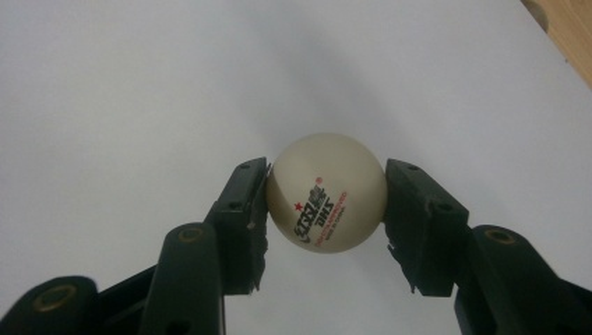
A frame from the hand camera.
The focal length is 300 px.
Q1. Give me the depth of the cream-white table tennis ball at [327, 193]. Tell me briefly.
A1. Roughly 7.2 centimetres.

Q2. Tell me how far into the scene the white table sheet at [140, 84] sits, measured from the camera. Tell me briefly.
A2. It's about 23.2 centimetres away.

Q3. Along the viewing direction, how far away is the point at [150, 161]? Tell me briefly.
A3. Depth: 22.9 centimetres.

Q4. From the camera's point of view, is the point at [451, 151] more than 36 centimetres away? (yes/no)
A4. no

Q5. Give me the range from the camera to the point at [122, 56]. Tell me briefly.
A5. 23.2 centimetres from the camera.

